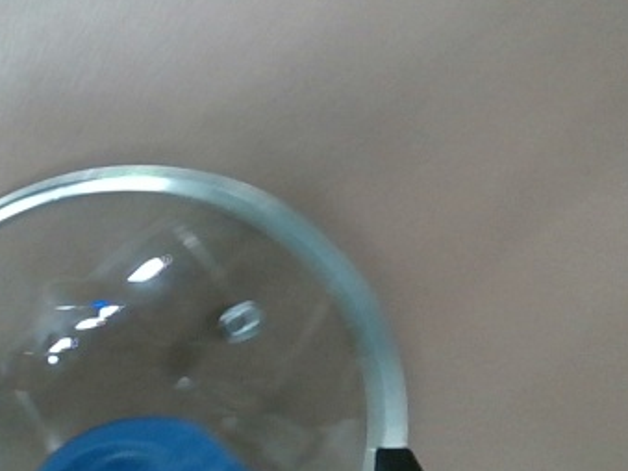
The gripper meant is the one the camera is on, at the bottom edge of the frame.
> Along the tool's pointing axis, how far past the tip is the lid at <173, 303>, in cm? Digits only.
5.3
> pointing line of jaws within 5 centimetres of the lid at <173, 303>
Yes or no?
yes
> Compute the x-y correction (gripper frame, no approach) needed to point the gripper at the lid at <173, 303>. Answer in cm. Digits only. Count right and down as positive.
-0.2, -2.4
